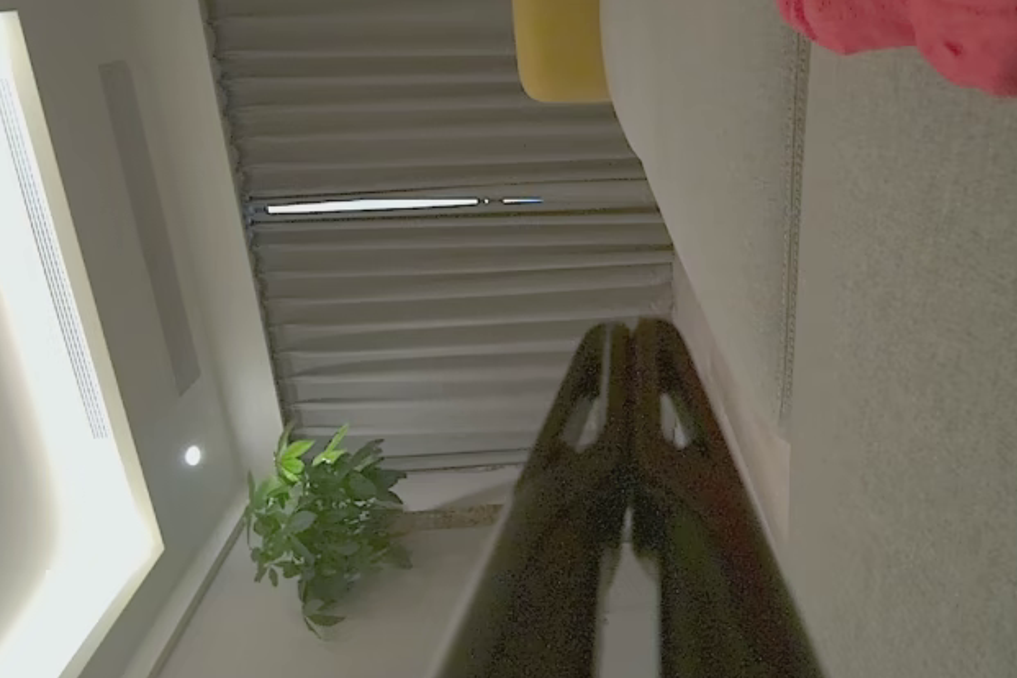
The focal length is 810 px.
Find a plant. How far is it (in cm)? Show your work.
Position in the image: (320, 513)
Endpoints: (255, 576), (390, 468)
Size in the image = sqrt((390 - 255)^2 + (576 - 468)^2) = 173 px
Real size: about 78.1 cm
Depth = focal length * real size / size in the image = 810 * 78.1 / 173 = 365.7 cm
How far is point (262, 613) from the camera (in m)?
3.418
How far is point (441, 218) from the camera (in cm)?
387.4
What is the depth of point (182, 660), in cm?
317.0
